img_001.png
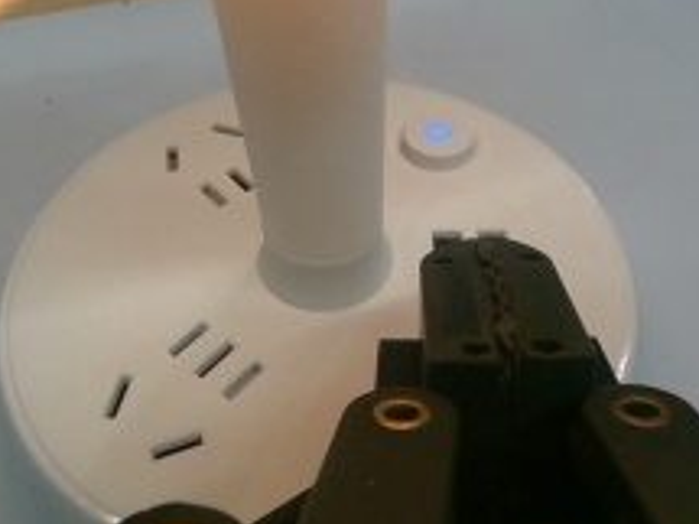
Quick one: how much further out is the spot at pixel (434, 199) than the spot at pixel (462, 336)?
Approx. 5.9 cm.
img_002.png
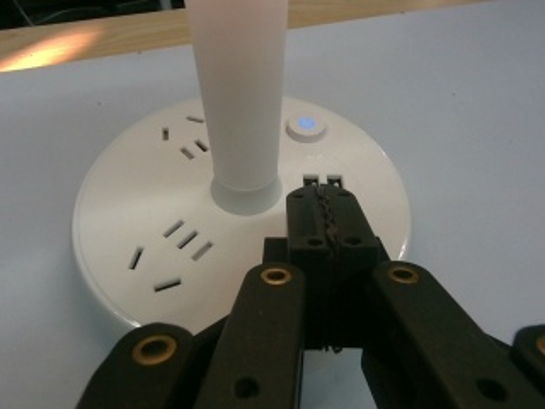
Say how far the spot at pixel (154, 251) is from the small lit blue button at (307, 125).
Approx. 7.6 cm.
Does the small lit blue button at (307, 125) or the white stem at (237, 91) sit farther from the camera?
The small lit blue button.
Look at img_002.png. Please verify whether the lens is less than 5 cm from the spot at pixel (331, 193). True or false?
False.
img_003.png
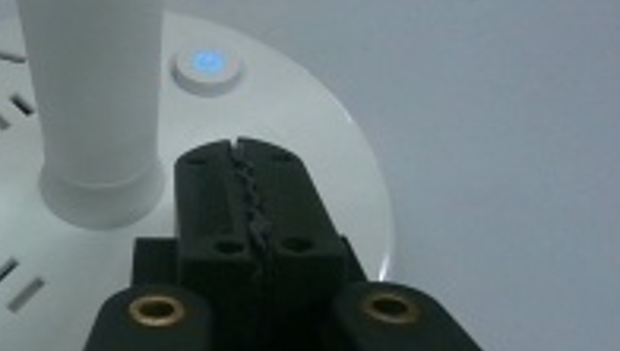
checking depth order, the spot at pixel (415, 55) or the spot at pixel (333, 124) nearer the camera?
The spot at pixel (333, 124).
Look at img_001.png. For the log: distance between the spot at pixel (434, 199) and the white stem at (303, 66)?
Approx. 5.7 cm.
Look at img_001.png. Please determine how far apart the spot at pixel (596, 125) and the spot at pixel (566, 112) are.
Approx. 1.0 cm.
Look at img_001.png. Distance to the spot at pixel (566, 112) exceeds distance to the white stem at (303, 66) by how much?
Approx. 11.3 cm.
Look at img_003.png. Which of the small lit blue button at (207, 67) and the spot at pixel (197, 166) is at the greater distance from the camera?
The small lit blue button at (207, 67).
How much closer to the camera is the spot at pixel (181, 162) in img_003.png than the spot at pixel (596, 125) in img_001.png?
9.0 cm.
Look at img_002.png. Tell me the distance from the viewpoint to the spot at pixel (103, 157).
Approx. 14.0 cm.
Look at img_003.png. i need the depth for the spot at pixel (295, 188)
Approx. 9.6 cm.
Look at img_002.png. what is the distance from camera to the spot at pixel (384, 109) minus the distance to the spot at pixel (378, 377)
Approx. 13.5 cm.
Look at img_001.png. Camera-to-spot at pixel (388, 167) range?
Approx. 14.8 cm.
